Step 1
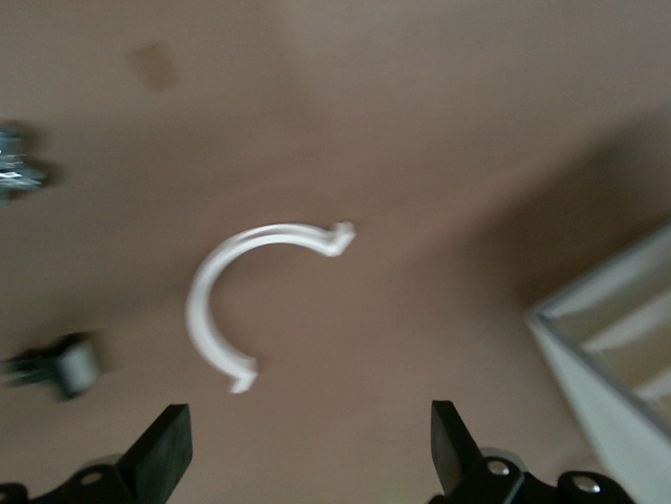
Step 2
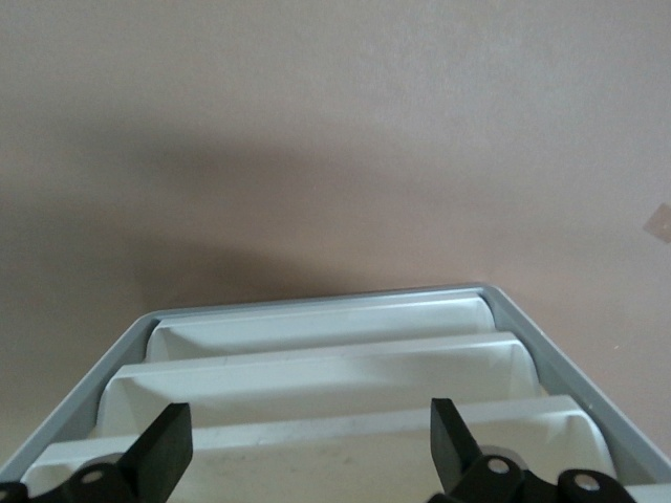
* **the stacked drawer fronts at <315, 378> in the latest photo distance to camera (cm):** 25.0
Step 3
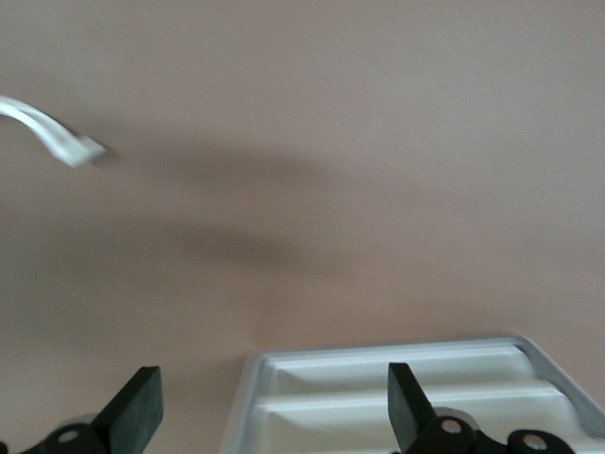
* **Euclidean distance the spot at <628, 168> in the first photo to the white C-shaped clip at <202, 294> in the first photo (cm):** 44.7
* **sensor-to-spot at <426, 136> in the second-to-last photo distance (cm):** 28.7
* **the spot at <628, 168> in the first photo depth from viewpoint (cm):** 42.1
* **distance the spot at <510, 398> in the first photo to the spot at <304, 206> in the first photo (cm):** 38.7
